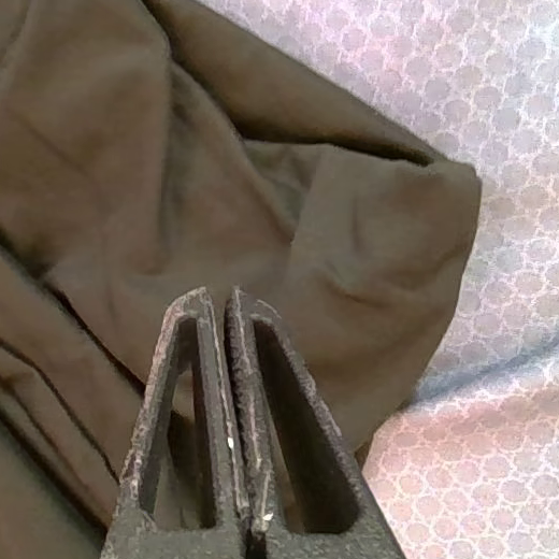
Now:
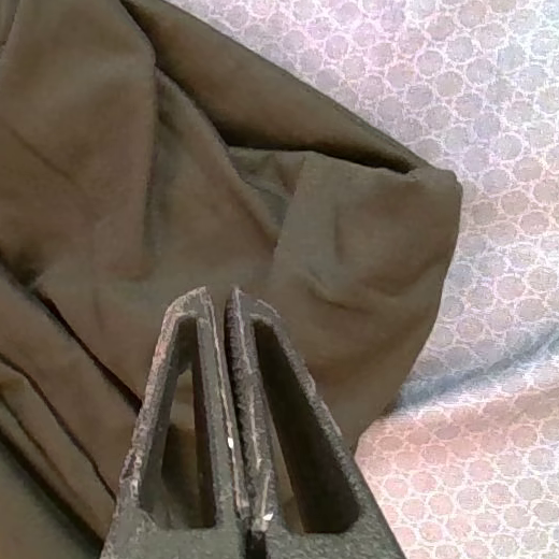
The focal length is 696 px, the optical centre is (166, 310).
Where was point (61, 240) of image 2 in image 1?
[74, 233]
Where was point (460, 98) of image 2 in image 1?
[479, 91]
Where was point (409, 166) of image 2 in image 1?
[427, 159]
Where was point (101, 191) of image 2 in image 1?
[115, 184]
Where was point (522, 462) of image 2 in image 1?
[539, 459]
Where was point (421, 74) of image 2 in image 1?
[440, 67]
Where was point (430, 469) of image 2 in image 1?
[445, 465]
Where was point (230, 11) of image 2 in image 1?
[246, 3]
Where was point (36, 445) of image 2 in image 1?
[46, 439]
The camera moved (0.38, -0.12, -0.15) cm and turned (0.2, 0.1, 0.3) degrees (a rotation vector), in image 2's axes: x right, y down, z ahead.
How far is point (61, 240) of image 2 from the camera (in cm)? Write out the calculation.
Match in image 1: (74, 233)
Lens distortion: small
Corrected for the turn = (74, 233) rotated by (-0.2, -0.1, -0.3) degrees = (72, 236)
Disparity in x = 72 - 61 = 11 px
Pixels from centre = 72 - 166 = -94 px
Depth = (focal length × move right - pixels from centre × move ahead) / disparity = (696 × 0.38 - (-94) × (-0.15)) / 11 = (264.48 - 14.1) / 11 = 250.38 / 11 = 22.8 cm
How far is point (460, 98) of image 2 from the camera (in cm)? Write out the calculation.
Match in image 1: (479, 91)
Lens distortion: small
Corrected for the turn = (479, 91) rotated by (-0.2, -0.1, -0.3) degrees = (476, 92)
Disparity in x = 476 - 460 = 16 px
Pixels from centre = 476 - 166 = 310 px
Depth = (focal length × move right - pixels from centre × move ahead) / disparity = (696 × 0.38 - 310 × (-0.15)) / 16 = (264.48 - (-46.5)) / 16 = 310.98 / 16 = 19.4 cm
